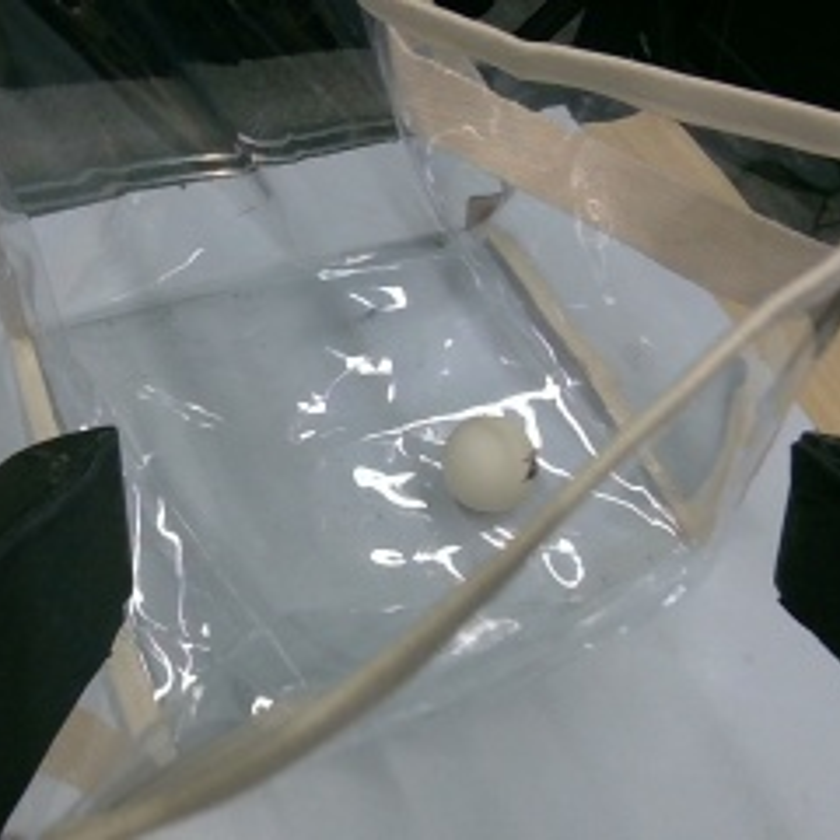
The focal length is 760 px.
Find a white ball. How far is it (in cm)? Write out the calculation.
Pixel: (488, 446)
Edges: (446, 465), (533, 465)
Apparent span = 533 - 446 = 87 px
Physical span ≈ 3.9 cm
Distance = focal length * physical span / apparent span = 760 * 3.9 / 87 = 34.1 cm
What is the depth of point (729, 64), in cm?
140.9
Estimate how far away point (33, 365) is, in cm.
32.8
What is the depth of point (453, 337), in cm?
37.3
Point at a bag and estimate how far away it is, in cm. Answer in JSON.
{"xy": [281, 260], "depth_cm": 37.9}
